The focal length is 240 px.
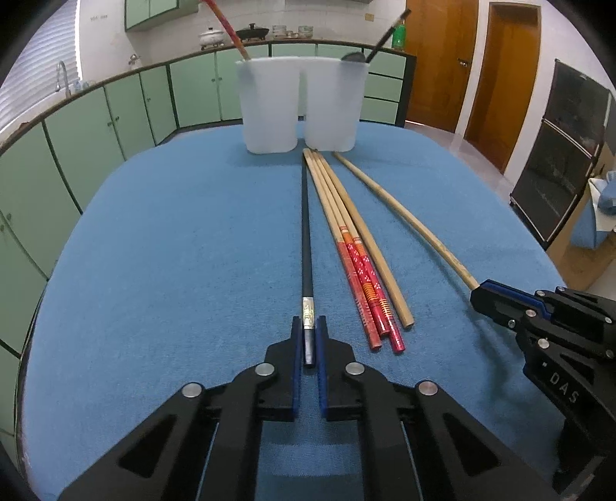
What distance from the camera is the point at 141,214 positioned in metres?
0.190

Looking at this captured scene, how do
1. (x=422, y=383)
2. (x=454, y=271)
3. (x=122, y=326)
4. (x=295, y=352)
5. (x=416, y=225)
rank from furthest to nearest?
(x=416, y=225) → (x=454, y=271) → (x=122, y=326) → (x=295, y=352) → (x=422, y=383)

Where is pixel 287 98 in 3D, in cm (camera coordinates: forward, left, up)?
(21.1, 2.2, 17.8)

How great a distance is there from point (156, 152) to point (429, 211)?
39.2 cm

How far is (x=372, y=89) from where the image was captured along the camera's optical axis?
1521mm

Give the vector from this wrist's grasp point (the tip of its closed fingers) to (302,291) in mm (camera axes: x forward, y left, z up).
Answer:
(10, 3, 17)

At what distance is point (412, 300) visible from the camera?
14.1 cm

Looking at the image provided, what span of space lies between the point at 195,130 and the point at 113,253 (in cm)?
220.1

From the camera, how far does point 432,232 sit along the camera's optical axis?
0.184 m

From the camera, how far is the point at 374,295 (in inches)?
5.40

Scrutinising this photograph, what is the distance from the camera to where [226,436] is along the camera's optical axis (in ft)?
0.154

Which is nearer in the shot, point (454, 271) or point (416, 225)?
point (454, 271)

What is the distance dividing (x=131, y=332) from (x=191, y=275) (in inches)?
2.32

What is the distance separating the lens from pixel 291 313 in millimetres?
134

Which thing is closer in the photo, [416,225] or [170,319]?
[170,319]

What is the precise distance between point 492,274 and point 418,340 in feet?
0.341

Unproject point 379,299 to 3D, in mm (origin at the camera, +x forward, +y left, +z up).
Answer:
(136, -43, -23)

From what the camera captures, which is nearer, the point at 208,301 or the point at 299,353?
the point at 299,353

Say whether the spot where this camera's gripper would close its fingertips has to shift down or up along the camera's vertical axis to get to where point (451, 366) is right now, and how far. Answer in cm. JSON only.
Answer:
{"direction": "down", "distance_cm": 2.8}

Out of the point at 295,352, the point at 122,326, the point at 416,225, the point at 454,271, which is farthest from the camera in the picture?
the point at 416,225

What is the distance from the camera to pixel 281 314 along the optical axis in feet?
0.438

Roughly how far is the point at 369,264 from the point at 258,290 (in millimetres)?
73

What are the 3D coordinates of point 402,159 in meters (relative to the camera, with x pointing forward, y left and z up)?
(0.277, -0.126, 0.137)

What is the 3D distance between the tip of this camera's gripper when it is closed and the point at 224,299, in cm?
5.3

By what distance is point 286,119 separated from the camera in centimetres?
23.4

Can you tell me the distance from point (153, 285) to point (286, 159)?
0.637 ft

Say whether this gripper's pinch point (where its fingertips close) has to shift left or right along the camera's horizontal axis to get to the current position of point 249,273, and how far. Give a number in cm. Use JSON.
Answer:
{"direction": "left", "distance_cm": 3.8}
